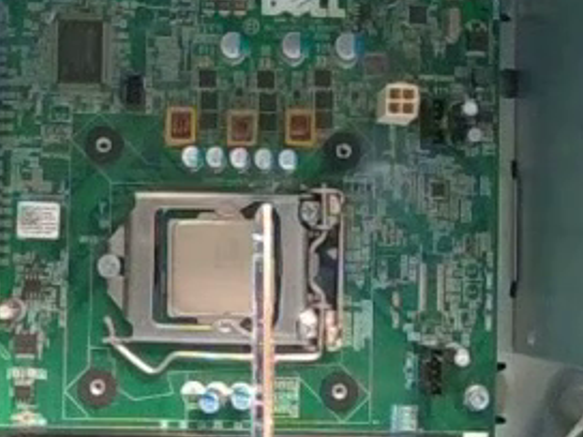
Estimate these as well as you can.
true distance the spot at pixel (x=528, y=189) to the spot at pixel (x=193, y=172): 0.11 meters
direct distance the spot at pixel (x=52, y=367)–the spot at pixel (x=260, y=61): 0.12 meters
the spot at pixel (x=260, y=61) camera range: 0.27 meters
the spot at pixel (x=97, y=262) range from camera: 0.26 meters
